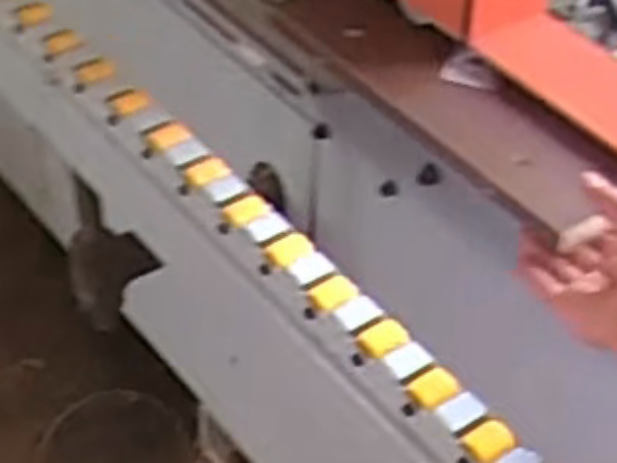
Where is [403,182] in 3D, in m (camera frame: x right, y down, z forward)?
(0.081, -0.042, 1.035)

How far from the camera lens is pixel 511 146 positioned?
842 mm

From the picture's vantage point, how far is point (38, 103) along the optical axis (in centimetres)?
101.2

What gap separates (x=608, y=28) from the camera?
1.07 m

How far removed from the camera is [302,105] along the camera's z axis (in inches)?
45.03

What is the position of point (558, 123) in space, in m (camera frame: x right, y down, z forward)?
(0.182, -0.079, 0.870)

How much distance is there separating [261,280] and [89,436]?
0.98 m

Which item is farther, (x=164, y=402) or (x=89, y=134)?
(x=164, y=402)

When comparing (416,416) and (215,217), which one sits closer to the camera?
(416,416)

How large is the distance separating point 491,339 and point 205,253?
0.27 meters

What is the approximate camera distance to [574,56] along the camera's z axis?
968 mm

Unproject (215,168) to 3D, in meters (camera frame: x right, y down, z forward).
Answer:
(-0.065, -0.045, 0.863)

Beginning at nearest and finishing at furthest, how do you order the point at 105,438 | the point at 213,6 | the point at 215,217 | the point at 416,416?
the point at 416,416
the point at 215,217
the point at 213,6
the point at 105,438

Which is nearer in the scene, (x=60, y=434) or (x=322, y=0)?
(x=322, y=0)

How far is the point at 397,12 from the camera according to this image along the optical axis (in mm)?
965

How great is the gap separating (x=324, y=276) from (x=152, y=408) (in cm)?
99.2

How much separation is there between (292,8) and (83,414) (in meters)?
0.93

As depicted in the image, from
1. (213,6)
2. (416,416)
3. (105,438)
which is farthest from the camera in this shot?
(105,438)

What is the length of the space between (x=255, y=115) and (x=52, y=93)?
0.27 metres

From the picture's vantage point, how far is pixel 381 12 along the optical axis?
3.179 ft

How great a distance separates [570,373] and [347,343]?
0.30 metres

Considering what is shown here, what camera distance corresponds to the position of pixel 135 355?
1.80 metres

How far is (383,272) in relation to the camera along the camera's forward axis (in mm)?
1122
